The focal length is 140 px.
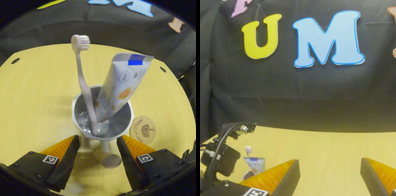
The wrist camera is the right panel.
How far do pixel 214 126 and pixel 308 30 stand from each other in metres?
1.138

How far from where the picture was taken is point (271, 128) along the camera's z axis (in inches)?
31.87

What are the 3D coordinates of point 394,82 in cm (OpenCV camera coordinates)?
(41.9, -8.2, 48.7)

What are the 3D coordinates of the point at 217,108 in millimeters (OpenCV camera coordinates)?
(-731, 92, 1066)

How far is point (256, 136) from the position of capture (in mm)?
717

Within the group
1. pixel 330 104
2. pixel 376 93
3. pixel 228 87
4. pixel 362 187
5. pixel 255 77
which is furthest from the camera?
pixel 228 87

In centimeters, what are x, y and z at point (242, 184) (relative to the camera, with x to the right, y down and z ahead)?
(-5.3, 8.0, 8.6)

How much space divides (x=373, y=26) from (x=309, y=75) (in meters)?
0.418

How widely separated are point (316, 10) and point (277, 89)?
21.67 inches

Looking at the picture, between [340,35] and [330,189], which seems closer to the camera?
[330,189]

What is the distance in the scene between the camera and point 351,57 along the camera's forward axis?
0.556 meters

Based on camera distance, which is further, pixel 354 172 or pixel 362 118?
pixel 362 118

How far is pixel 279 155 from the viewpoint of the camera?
510 mm

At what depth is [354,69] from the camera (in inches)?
22.21

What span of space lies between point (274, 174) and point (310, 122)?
0.641m

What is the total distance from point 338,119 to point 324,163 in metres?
0.302

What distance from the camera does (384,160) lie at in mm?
358

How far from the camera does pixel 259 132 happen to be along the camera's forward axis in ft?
2.473

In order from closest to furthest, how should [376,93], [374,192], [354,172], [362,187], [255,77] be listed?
1. [374,192]
2. [362,187]
3. [354,172]
4. [376,93]
5. [255,77]

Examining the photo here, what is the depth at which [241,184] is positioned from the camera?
0.079 m

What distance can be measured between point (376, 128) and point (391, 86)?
24.6cm

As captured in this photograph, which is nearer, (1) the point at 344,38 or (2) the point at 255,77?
(1) the point at 344,38

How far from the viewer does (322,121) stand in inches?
27.73
